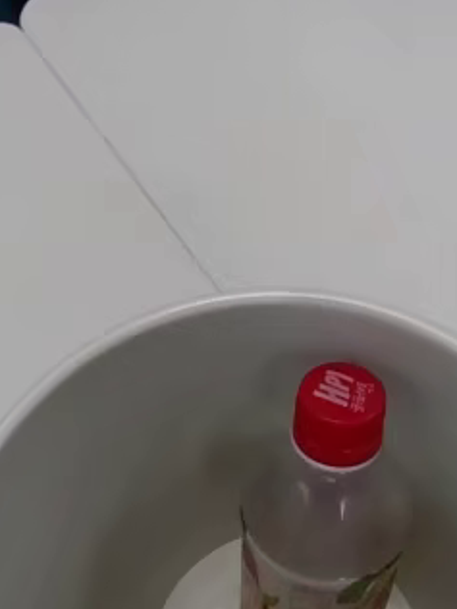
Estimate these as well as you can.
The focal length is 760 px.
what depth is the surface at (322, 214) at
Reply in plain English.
Approximately 21.9 inches.
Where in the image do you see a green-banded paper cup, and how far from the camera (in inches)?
This photo doesn't show any green-banded paper cup.
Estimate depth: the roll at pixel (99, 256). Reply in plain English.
I'd need a view that shows the roll, and this one doesn't.
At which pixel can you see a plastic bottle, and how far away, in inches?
(321, 559), 9.9 inches
